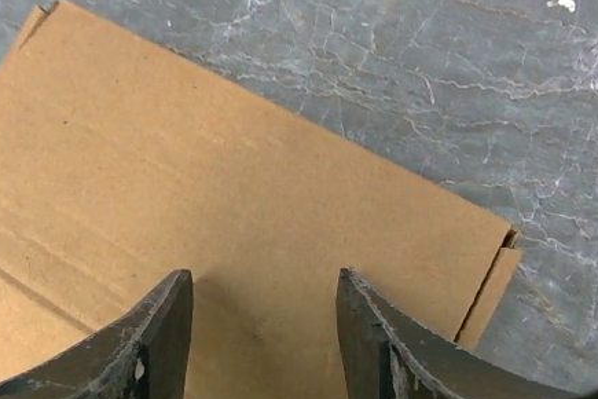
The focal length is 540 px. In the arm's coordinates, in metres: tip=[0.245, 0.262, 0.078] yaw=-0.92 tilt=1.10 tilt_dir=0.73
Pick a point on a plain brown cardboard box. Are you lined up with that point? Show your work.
Plain brown cardboard box: at (110, 164)
Going straight down, the gripper lands at: (268, 288)
Gap right in the image ≈ -0.051 m
Gap up in the image ≈ 0.040 m
Image right, in the arm's axes = (cos(yaw), sin(yaw)) = (cos(-0.92), sin(-0.92)) = (0.606, -0.796)
Image up, in the arm's axes = (-sin(yaw), cos(yaw)) = (0.796, 0.606)
Move = gap right * image right + gap up * image up = -0.051 * (0.606, -0.796) + 0.040 * (0.796, 0.606) = (0.001, 0.065) m
New position = tip + move = (0.245, 0.262) + (0.001, 0.065) = (0.246, 0.327) m
Length of the move = sqrt(0.001^2 + 0.065^2) = 0.065 m
Lined up (within 0.02 m)? 0.065 >= 0.02, so no
